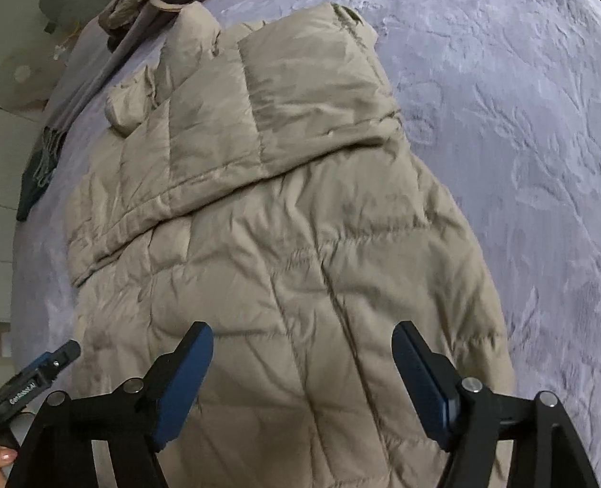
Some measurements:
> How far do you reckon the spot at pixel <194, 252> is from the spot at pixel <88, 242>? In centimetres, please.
Estimated: 24.1 cm.
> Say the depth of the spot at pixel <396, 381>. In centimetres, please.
13.6 cm.
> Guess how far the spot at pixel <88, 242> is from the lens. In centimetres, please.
Roughly 33.0 cm from the viewpoint.
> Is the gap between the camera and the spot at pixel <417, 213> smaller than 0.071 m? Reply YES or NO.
NO
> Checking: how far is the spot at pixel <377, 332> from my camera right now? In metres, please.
It's roughly 0.148 m from the lens.
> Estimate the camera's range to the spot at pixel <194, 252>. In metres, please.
The depth is 0.215 m.
